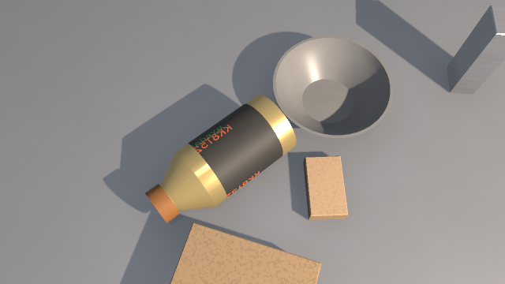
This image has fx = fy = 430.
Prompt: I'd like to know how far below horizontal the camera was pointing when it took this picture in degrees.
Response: 65

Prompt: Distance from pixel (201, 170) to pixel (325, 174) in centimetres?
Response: 11.1

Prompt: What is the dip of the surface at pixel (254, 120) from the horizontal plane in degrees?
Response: 2

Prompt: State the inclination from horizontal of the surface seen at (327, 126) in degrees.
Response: 43

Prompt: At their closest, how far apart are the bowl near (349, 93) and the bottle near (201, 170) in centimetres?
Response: 0.8

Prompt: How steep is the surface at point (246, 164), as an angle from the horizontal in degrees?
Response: 51

